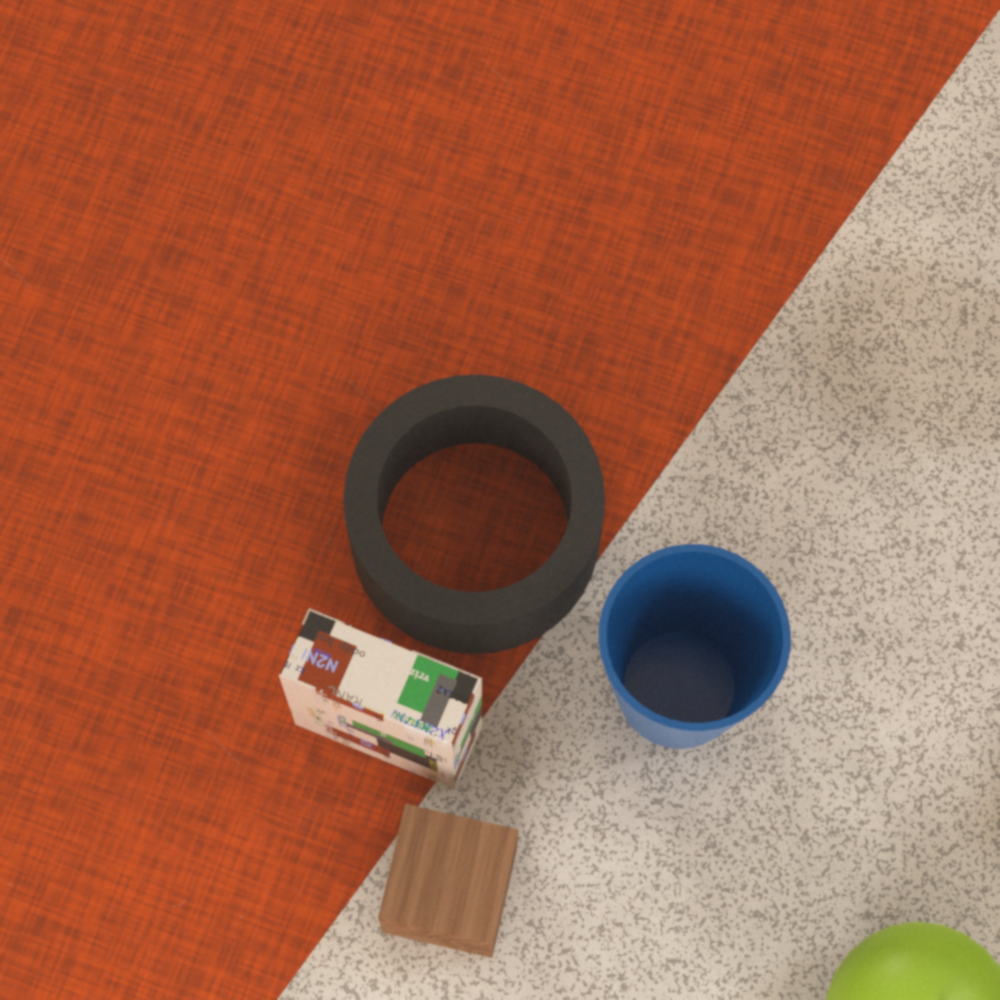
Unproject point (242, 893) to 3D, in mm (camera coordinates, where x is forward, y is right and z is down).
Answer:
(1020, -101, 154)

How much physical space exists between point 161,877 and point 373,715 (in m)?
0.13

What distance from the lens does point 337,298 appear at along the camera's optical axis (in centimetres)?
109.3

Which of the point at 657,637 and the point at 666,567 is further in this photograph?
the point at 657,637

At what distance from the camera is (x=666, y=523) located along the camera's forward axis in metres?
1.06

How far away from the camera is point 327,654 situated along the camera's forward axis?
95.8cm

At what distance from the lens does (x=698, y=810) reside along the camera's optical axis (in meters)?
1.03

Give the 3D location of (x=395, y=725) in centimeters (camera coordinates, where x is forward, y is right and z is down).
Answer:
(95.7, -3.8, 8.3)

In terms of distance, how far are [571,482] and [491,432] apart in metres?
0.05

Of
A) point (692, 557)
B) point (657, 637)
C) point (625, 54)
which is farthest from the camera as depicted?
point (625, 54)

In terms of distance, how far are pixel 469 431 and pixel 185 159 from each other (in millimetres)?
177

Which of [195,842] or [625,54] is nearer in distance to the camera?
[195,842]

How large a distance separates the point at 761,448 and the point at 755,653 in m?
0.11

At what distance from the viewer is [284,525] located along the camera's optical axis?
1.06 m

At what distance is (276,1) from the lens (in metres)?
1.13

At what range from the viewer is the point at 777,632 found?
0.97 m

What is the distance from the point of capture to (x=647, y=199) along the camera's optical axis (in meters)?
1.11
